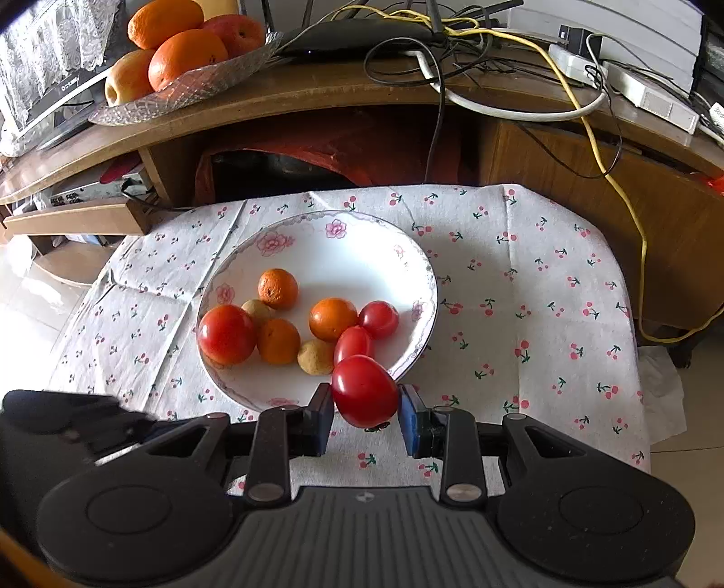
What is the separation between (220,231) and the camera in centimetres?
35.2

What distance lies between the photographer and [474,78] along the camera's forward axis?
24.2 cm

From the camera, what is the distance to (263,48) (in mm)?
252

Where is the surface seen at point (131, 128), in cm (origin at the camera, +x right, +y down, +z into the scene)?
(-27.6, -22.0, 28.3)

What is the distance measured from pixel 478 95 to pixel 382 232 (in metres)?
0.151

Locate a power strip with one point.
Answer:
(652, 97)

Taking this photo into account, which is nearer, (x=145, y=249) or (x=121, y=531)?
(x=121, y=531)

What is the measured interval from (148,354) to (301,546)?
297mm

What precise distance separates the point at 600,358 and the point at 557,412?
0.062 meters

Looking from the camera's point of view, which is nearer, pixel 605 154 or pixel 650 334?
pixel 605 154

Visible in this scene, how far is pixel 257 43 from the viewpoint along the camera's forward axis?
0.894ft

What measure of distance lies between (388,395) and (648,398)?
593 millimetres

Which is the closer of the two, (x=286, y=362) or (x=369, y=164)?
(x=286, y=362)

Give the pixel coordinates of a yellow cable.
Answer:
(634, 217)

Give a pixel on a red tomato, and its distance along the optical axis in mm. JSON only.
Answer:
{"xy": [365, 391], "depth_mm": 134}

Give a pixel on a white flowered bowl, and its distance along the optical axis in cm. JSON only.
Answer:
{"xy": [316, 218], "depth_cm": 29.2}

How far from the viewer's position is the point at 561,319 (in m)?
0.241

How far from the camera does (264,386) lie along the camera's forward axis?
0.746 ft

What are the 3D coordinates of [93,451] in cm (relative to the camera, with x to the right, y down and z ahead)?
(-13.5, 6.8, 11.6)

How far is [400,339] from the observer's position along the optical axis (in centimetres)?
23.3

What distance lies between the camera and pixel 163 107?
0.251 metres
